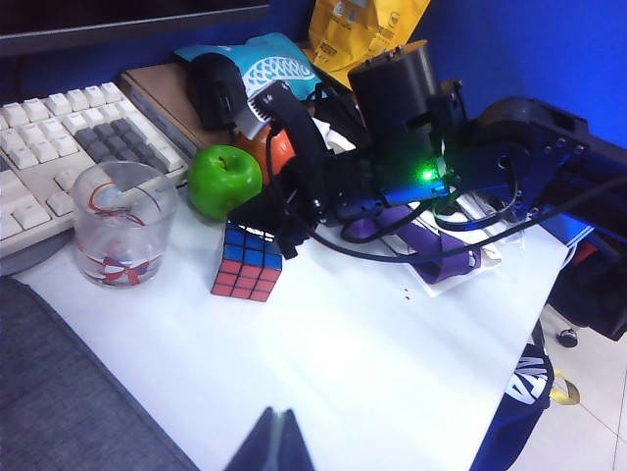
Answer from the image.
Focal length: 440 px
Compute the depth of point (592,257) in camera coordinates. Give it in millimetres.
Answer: 1284
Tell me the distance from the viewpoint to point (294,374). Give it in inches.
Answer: 16.4
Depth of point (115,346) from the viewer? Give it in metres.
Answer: 0.370
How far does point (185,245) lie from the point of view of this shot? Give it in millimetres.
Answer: 464
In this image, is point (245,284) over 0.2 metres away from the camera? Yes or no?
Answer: Yes
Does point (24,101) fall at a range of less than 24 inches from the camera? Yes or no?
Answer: Yes
